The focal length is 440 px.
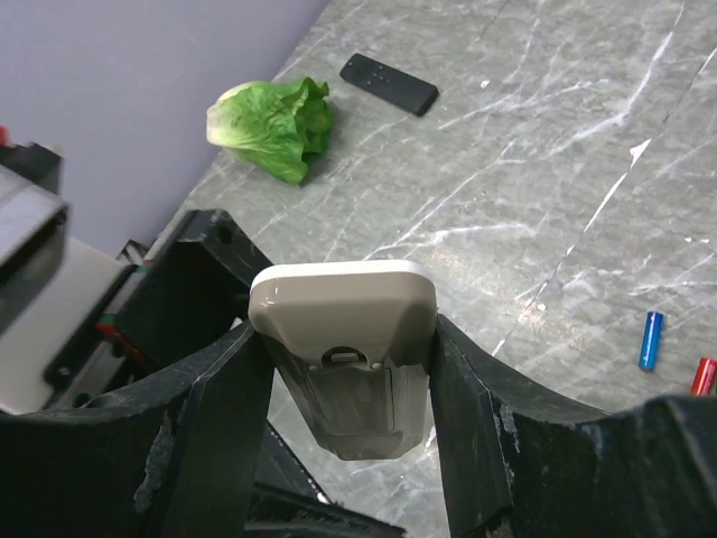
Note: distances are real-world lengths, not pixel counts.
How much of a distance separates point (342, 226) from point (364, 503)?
0.284 m

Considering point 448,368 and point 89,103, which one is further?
point 89,103

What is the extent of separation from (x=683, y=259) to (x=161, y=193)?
662 mm

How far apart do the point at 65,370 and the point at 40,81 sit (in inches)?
20.79

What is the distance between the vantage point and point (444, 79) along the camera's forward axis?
1.676 ft

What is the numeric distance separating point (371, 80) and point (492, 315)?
0.336 m

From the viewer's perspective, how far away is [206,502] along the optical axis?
0.282 feet

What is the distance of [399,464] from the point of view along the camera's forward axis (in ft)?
1.275

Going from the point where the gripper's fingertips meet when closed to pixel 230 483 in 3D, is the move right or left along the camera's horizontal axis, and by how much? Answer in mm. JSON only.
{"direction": "left", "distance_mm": 26}

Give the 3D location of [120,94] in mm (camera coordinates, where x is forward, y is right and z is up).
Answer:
(573, -323, 226)

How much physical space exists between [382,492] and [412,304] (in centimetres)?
33.4

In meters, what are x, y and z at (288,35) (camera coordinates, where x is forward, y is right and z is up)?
(0.686, -0.123, 0.363)

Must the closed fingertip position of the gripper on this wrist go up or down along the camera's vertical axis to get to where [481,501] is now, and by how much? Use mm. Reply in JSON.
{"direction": "down", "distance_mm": 23}

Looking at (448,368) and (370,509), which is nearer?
(448,368)

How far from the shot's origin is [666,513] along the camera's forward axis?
0.112 ft

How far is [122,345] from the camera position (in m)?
0.153

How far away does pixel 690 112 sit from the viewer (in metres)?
0.373

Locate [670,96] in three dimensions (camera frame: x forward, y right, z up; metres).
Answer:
(0.385, 0.269, 0.150)

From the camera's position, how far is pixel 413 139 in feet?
1.646

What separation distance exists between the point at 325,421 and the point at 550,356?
0.262 m

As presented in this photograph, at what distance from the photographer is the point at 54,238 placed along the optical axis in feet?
0.433

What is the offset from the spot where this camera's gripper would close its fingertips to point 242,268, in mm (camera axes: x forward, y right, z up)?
(30, -45, 18)

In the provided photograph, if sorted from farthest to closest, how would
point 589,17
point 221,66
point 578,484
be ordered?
point 221,66, point 589,17, point 578,484

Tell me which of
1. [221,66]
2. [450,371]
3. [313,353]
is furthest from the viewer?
[221,66]

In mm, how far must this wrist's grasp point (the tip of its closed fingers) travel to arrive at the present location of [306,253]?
378

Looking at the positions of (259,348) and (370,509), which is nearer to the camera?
(259,348)

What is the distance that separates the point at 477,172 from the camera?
45.0 centimetres
